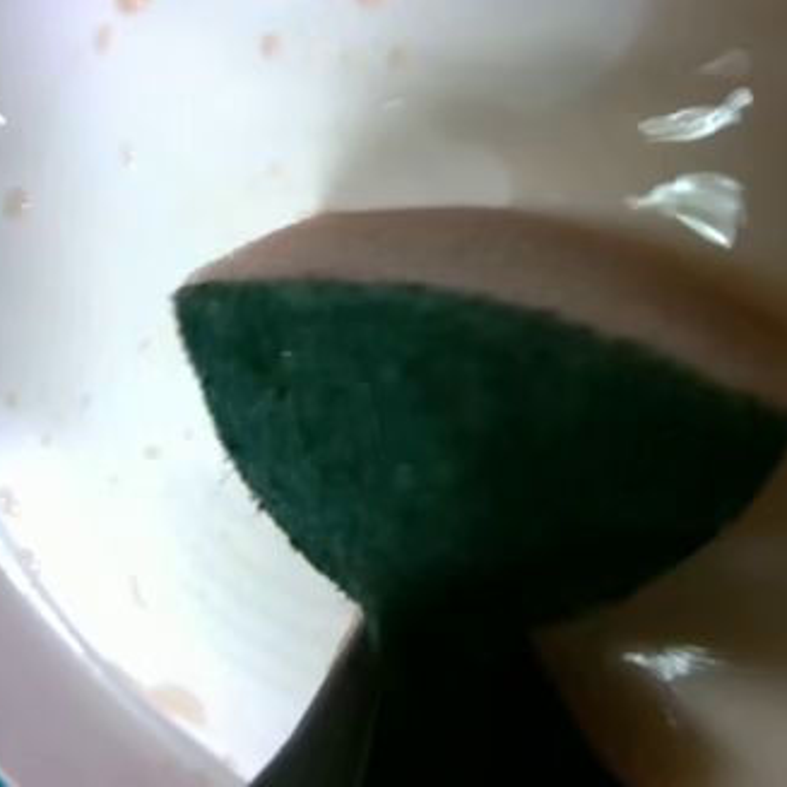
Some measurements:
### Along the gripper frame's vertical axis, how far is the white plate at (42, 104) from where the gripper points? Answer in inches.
Up 2.3 in

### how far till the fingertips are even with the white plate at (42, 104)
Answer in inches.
1.4 in

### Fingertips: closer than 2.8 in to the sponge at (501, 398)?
Yep

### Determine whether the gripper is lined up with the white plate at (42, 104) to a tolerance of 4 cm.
Nope

